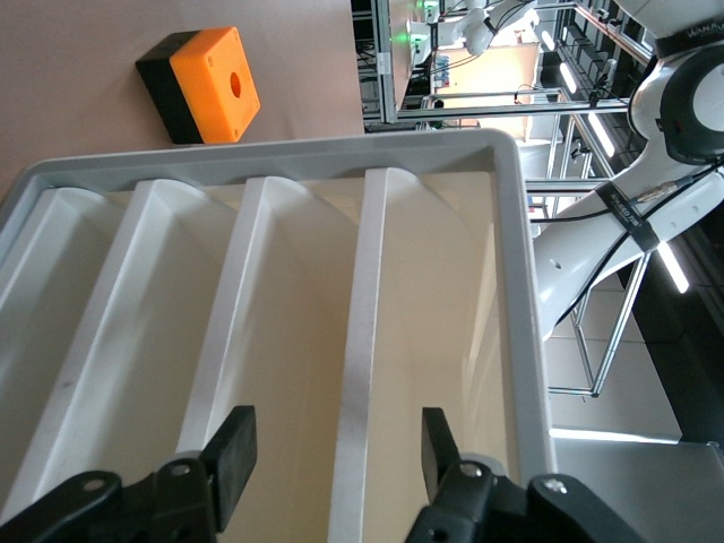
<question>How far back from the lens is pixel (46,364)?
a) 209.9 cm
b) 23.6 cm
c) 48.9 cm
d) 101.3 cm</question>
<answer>b</answer>
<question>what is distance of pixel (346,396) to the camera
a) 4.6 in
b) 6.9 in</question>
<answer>b</answer>
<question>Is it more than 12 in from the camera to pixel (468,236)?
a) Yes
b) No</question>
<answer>b</answer>
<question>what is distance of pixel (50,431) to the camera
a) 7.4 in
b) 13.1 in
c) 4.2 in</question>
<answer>a</answer>
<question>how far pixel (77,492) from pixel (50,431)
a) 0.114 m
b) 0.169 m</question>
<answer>a</answer>
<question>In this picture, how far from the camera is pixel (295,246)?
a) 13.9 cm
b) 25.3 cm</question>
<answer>b</answer>
